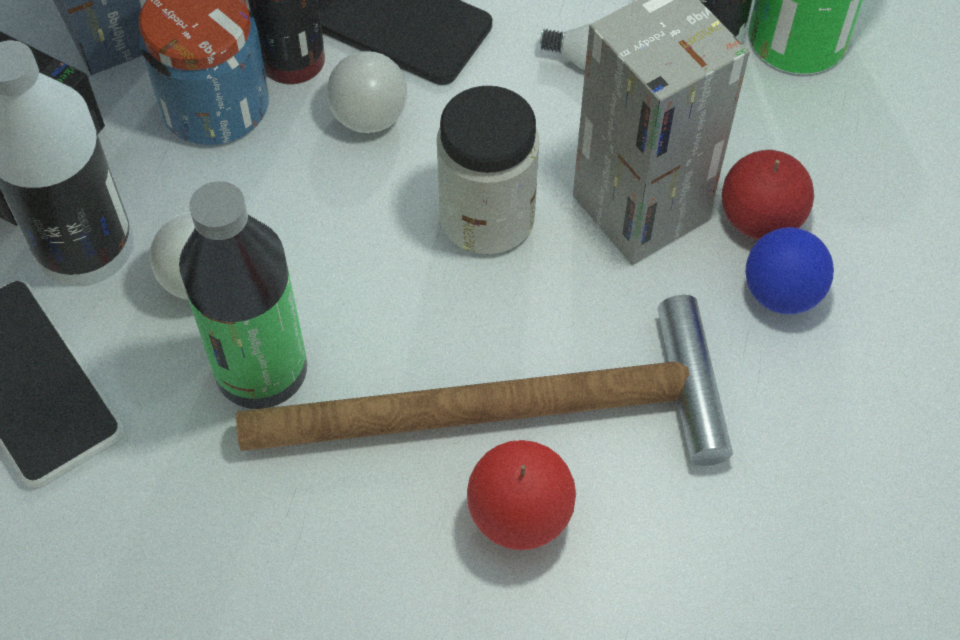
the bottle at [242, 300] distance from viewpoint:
0.838 metres
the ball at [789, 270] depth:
0.943 metres
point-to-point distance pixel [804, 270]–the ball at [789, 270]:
0.009 metres
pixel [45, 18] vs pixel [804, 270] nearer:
pixel [804, 270]
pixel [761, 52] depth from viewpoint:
1.087 metres
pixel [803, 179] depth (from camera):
0.980 metres
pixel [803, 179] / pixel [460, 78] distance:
0.266 metres
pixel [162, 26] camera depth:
0.985 metres
